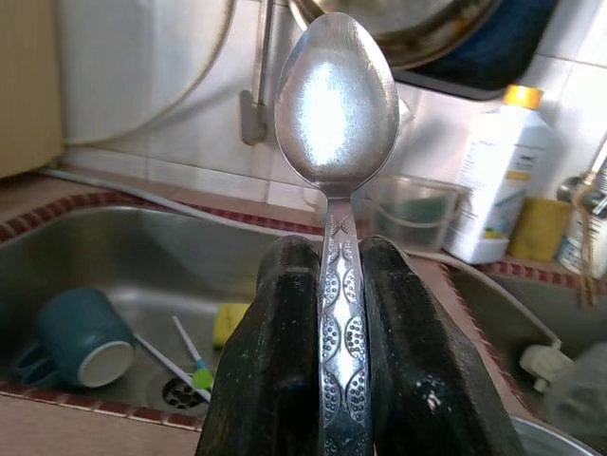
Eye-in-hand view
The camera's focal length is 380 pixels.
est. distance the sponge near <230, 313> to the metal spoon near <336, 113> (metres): 0.44
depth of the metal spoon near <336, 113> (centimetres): 11
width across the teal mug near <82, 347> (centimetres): 10
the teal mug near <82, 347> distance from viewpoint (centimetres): 38
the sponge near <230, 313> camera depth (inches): 20
